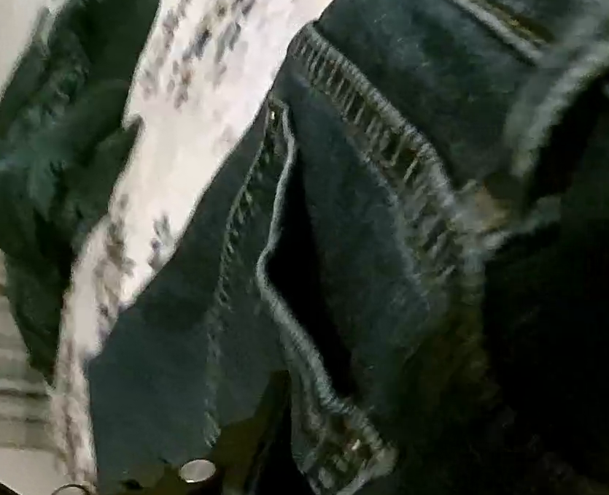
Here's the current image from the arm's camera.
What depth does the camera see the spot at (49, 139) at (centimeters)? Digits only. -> 88
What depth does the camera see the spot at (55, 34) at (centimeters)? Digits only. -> 114
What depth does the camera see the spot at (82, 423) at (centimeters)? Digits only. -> 71
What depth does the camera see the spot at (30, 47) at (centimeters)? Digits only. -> 131
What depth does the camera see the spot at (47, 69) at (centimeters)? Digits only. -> 111
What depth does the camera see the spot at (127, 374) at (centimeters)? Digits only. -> 24
